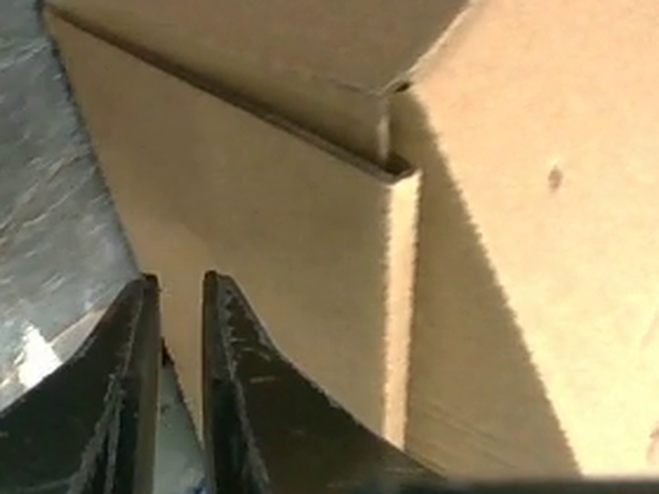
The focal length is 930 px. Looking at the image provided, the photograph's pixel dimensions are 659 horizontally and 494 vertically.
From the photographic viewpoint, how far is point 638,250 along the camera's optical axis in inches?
6.31

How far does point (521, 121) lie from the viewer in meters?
0.123

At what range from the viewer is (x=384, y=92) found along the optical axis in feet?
0.344

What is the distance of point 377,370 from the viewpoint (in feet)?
0.473

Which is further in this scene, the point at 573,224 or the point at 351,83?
the point at 573,224

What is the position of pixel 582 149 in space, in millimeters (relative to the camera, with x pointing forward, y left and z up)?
(138, -36, 14)

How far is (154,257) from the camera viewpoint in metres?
0.172

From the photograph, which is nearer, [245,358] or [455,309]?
[245,358]

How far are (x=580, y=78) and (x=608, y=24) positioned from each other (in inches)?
0.43

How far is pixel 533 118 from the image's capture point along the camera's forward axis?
0.411 ft

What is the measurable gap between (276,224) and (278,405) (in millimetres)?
45

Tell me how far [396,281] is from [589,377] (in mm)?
43

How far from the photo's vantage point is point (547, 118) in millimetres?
128

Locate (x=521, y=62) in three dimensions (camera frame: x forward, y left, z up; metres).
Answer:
(0.121, -0.024, 0.024)

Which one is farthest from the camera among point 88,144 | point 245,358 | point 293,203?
point 88,144

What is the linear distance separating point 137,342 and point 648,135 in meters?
0.089

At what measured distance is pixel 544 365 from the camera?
5.48 inches

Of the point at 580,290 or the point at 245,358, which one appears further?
the point at 580,290

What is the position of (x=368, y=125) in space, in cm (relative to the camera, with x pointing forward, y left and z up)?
(10.9, -0.4, 1.4)

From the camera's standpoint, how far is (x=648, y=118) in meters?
0.154

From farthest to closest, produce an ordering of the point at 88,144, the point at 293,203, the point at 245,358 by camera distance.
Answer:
1. the point at 88,144
2. the point at 293,203
3. the point at 245,358

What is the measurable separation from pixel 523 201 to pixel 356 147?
1.07 inches
